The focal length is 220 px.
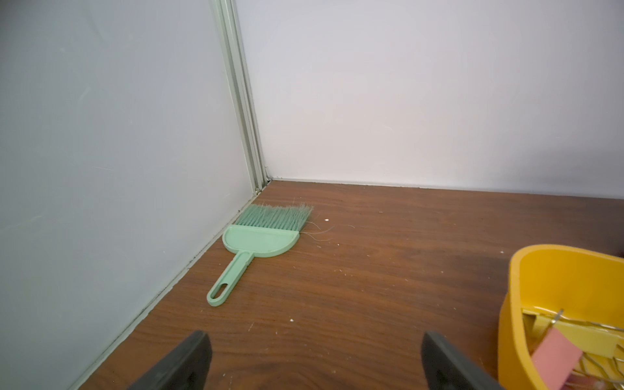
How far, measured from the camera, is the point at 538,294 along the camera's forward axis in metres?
0.22

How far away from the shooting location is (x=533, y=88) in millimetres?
348

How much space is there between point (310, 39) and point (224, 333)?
448 millimetres

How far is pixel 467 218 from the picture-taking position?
344 mm

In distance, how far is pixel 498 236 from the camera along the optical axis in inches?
12.05

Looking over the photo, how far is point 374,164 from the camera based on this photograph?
47.7 cm

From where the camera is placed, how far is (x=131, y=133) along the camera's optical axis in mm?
255

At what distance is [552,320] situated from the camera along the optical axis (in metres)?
0.21

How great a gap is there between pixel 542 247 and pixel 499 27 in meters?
0.32

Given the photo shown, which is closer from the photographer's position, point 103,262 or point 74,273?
point 74,273

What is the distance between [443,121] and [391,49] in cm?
15.2

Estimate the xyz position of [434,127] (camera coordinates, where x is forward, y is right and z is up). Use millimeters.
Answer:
(413, 231, 147)

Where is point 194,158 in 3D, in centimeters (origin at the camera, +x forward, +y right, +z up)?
(34.3, -18.5, 7.6)

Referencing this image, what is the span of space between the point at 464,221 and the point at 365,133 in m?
0.24

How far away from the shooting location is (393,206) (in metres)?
0.39

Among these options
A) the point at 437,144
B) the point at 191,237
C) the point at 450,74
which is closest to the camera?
the point at 191,237

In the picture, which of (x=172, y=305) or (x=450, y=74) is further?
(x=450, y=74)

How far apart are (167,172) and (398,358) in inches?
13.44

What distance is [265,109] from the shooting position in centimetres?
47.7

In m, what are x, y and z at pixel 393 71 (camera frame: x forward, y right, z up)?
(0.387, 0.143, 0.230)

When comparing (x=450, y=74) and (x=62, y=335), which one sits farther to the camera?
(x=450, y=74)

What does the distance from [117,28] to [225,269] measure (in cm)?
27.9

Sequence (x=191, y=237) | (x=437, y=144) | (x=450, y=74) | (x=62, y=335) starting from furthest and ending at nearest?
(x=437, y=144), (x=450, y=74), (x=191, y=237), (x=62, y=335)
